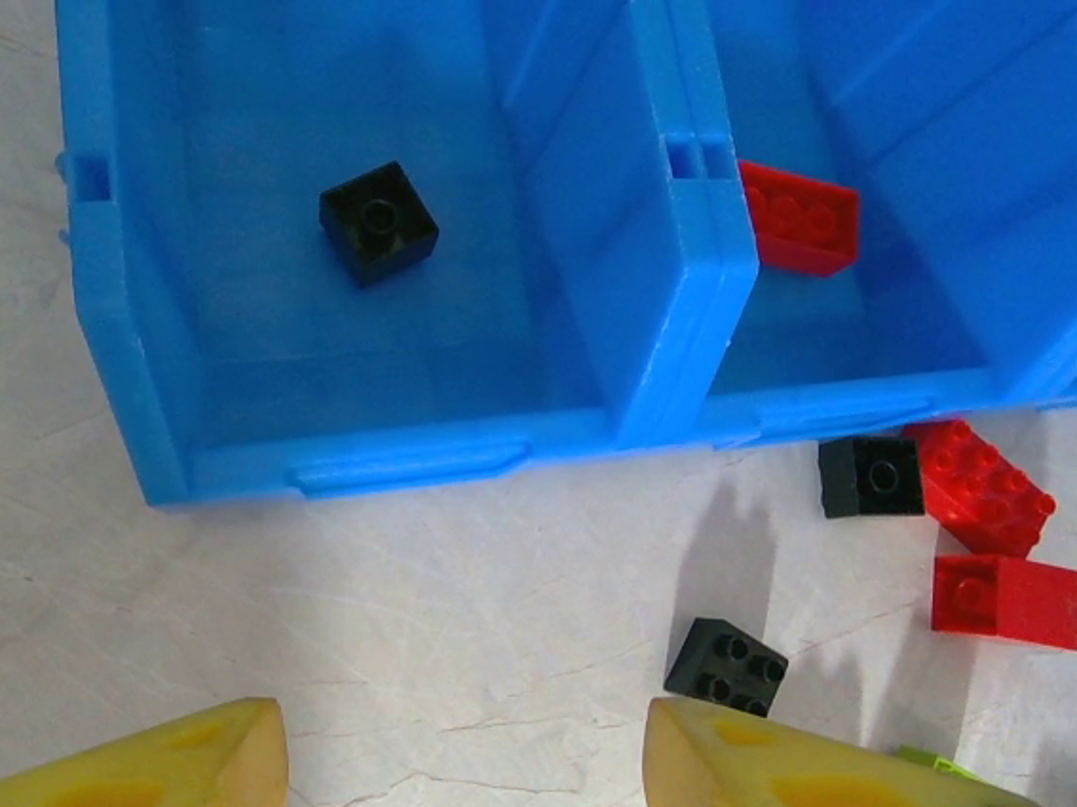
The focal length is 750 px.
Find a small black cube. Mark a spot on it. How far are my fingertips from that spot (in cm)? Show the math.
Where the fingertips would meet: pixel (464, 740), depth ≈ 9.3 cm
Small black cube: pixel (378, 223), depth ≈ 26.6 cm
Ahead = object depth - fingertip depth = 26.6 - 9.3 = 17.3 cm
Right of the fingertips ≈ -2.9 cm
Down from the fingertips ≈ -11.9 cm
Total distance = sqrt(ahead^2 + right^2 + down^2) = sqrt(17.3^2 + (-2.9)^2 + (-11.9)^2) = 21.2 cm
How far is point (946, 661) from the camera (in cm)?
31.0
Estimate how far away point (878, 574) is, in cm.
31.0
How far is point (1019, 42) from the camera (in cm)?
25.2
